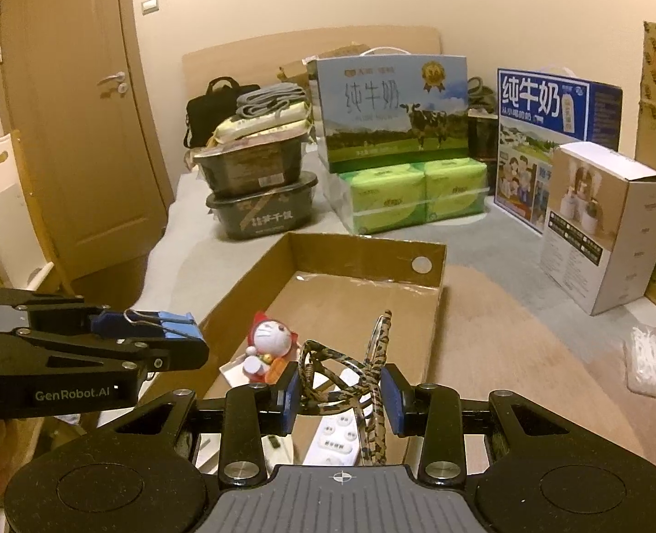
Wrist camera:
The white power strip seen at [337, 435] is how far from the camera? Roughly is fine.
about 25 cm

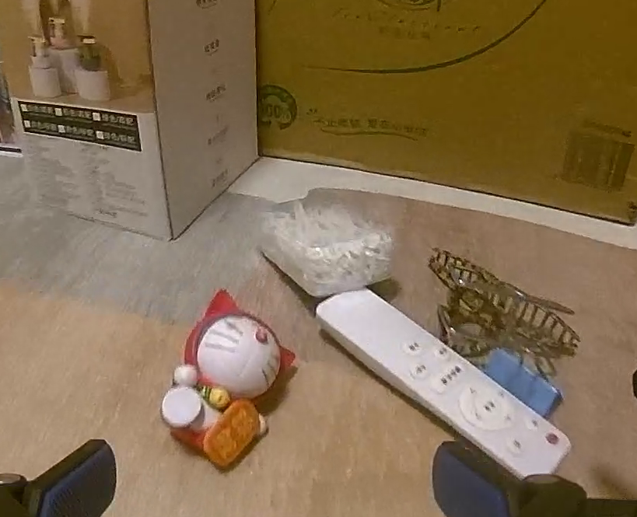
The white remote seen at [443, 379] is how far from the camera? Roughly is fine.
about 27 cm

